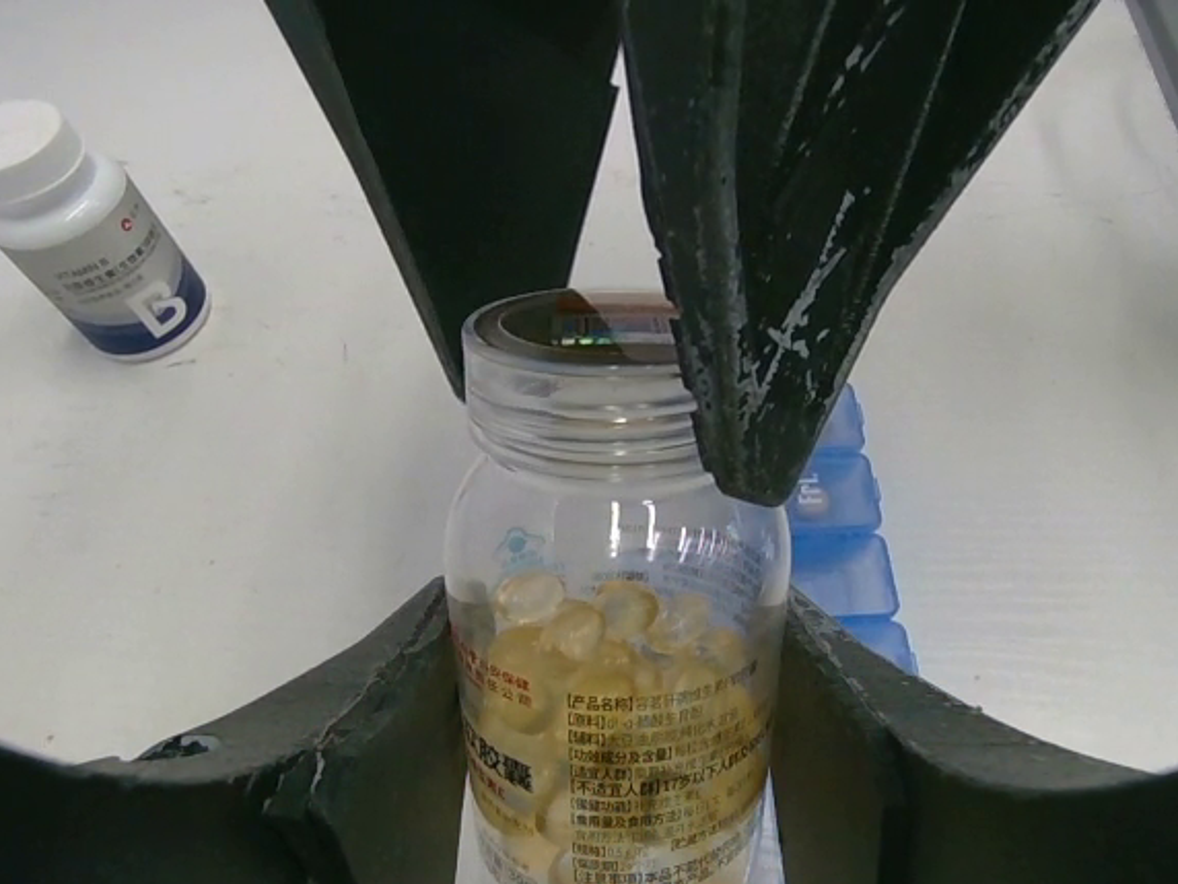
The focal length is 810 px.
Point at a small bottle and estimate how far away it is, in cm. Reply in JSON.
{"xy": [87, 231], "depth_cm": 27.8}
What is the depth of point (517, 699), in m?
0.107
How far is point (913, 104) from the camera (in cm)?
8.4
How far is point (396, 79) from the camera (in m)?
0.106
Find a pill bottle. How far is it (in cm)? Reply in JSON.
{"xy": [612, 516], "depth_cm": 9.7}
